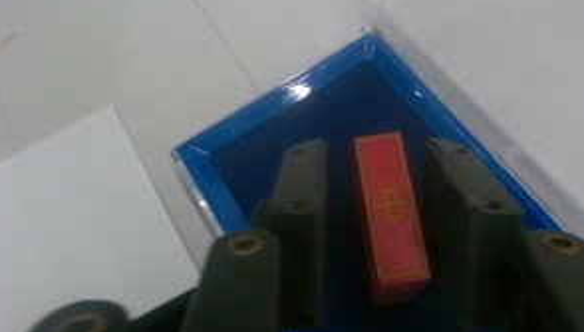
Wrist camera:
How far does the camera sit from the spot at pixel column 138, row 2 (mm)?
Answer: Roughly 202 mm
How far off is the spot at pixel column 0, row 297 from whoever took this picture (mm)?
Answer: Roughly 155 mm
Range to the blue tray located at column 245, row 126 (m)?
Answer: Roughly 0.149 m
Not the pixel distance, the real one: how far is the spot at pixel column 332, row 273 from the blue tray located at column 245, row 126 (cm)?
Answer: Roughly 5.7 cm
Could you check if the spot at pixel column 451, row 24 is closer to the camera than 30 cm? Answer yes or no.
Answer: Yes
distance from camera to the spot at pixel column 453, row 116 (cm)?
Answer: Roughly 13.6 cm
